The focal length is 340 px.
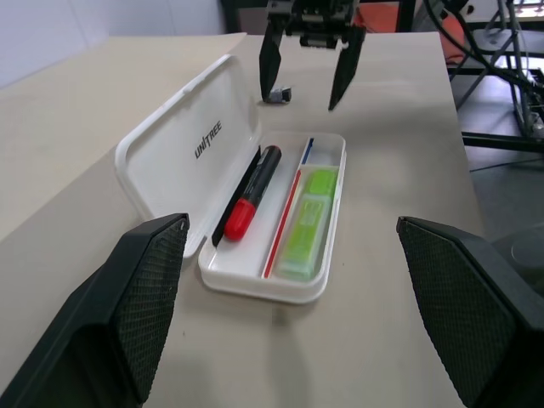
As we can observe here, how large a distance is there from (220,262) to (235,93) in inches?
6.12

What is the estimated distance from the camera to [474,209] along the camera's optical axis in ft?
0.894

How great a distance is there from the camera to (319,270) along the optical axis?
232mm

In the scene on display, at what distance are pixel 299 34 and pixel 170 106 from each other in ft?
0.507

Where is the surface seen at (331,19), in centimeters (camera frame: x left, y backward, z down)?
(-5.2, -28.2, -15.8)

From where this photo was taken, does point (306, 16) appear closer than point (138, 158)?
No

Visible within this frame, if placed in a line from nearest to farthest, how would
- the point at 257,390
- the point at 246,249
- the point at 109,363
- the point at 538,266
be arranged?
the point at 109,363 → the point at 257,390 → the point at 246,249 → the point at 538,266

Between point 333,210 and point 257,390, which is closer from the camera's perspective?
point 257,390

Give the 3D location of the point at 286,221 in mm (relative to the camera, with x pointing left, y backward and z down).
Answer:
(-13, -274, 13)

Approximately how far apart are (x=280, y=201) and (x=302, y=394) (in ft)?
0.518

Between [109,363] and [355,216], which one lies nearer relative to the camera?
[109,363]

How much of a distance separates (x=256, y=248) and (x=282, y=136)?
0.499ft

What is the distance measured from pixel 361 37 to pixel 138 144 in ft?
0.681

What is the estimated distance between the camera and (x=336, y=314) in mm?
214

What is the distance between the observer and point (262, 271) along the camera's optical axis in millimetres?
238

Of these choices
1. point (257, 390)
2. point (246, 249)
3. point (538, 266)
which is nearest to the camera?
point (257, 390)

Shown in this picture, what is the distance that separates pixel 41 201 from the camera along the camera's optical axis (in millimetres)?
327

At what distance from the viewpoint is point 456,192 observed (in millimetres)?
290

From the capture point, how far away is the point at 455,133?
0.362 meters

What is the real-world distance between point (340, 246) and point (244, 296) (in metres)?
0.082

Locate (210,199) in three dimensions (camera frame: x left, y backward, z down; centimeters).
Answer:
(5.0, -27.5, -0.5)

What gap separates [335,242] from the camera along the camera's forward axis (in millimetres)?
259

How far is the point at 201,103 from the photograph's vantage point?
0.854ft
